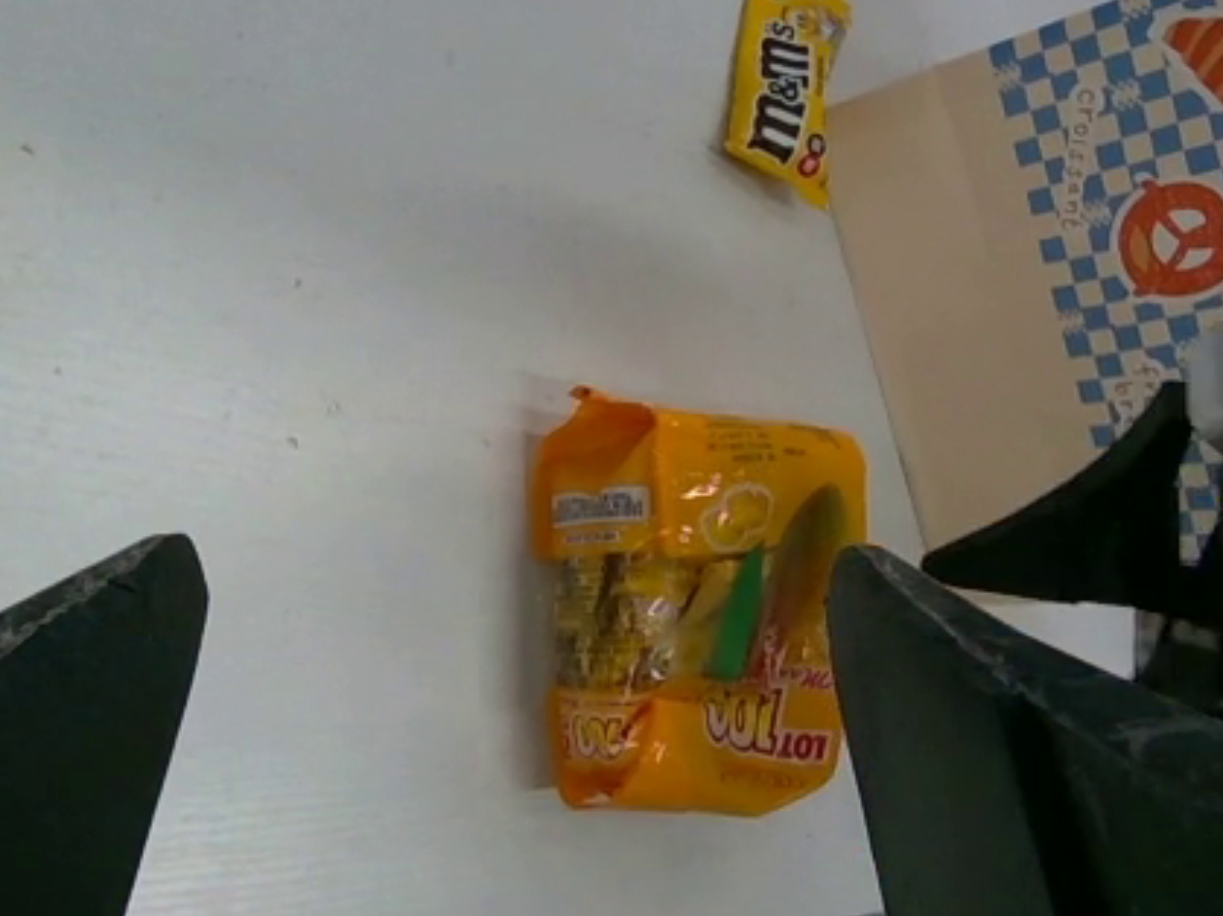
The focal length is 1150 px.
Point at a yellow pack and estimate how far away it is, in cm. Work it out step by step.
Pixel: (693, 529)
Edges: (685, 808), (701, 414)
Span in the image = sqrt((701 - 685)^2 + (808 - 414)^2) = 394 px
Real span ≈ 14.5 cm
Distance from the camera = focal length * real span / span in the image = 1150 * 14.5 / 394 = 42.3 cm
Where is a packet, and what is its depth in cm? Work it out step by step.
Pixel: (795, 24)
Edges: (737, 68), (827, 79)
Span in the image = sqrt((827 - 737)^2 + (79 - 68)^2) = 91 px
Real span ≈ 4.6 cm
Distance from the camera = focal length * real span / span in the image = 1150 * 4.6 / 91 = 58.1 cm
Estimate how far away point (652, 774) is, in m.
0.410
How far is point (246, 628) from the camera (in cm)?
37.3
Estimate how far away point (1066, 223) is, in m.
0.520
